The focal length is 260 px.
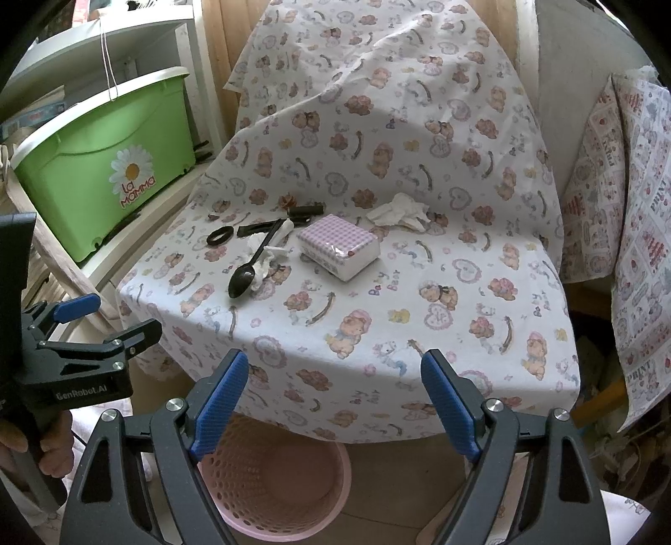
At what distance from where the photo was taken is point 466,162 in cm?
25.6

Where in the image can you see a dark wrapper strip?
(258,229)

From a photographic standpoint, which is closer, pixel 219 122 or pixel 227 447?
pixel 227 447

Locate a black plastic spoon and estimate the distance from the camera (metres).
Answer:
(248,270), 0.244 metres

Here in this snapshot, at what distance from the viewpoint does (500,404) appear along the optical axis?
6.7 cm

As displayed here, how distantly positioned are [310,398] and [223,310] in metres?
0.121

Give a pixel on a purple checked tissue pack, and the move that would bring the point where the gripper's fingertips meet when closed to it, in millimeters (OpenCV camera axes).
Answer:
[340, 245], offset (4, -71, 112)

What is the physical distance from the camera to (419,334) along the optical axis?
20.0 centimetres

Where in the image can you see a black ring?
[219,236]

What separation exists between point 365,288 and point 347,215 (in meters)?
0.131

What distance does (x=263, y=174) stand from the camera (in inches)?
13.78

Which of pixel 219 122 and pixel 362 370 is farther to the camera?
pixel 219 122

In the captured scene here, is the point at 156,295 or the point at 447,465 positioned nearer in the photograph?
the point at 156,295

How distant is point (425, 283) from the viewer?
23.7 cm

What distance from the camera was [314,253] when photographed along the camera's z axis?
0.261 meters

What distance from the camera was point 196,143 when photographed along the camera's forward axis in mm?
545

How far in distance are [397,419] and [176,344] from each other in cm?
28.5

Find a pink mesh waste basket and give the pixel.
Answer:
[277, 474]

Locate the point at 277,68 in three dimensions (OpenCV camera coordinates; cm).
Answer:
(-11.2, -41.4, 36.3)

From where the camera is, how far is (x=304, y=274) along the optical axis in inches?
10.30

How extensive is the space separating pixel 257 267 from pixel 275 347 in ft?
0.296

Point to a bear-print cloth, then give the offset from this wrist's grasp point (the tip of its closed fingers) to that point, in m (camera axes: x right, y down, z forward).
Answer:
[378, 294], offset (0.038, -0.026, 0.105)

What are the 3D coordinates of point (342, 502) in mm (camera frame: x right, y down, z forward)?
(10, 296, 253)
